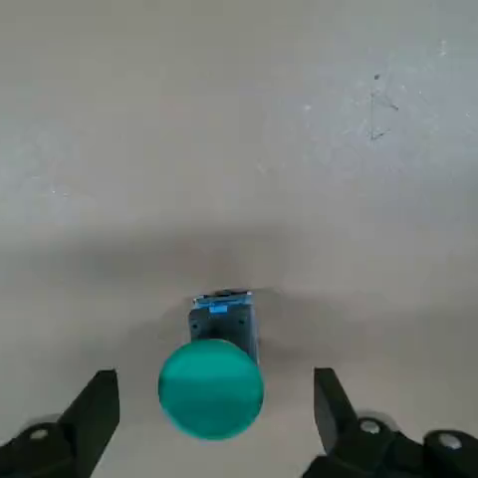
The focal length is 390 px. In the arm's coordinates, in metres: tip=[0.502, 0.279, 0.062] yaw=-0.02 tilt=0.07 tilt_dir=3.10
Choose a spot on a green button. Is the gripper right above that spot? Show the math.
Green button: at (211, 387)
Spot straight below the gripper: (219, 375)
Offset right in the picture ≈ 0.000 m
Offset up in the picture ≈ 0.005 m, ignoring height (the point only appears below the landing spot because of the viewpoint)
Picture right, in the arm's axes = (cos(yaw), sin(yaw)) = (cos(-0.02), sin(-0.02)) = (1.000, -0.020)
Picture up, in the arm's axes = (-sin(yaw), cos(yaw)) = (0.020, 1.000)
Move = offset right * picture right + offset up * picture up = 0.000 * (1.000, -0.020) + 0.005 * (0.020, 1.000) = (0.000, 0.005) m
New position = tip + move = (0.502, 0.279) + (0.000, 0.005) = (0.502, 0.284) m
Length of the move = sqrt(0.000^2 + 0.005^2) = 0.005 m
Lined up (within 0.02 m)? 0.005 < 0.02, so yes
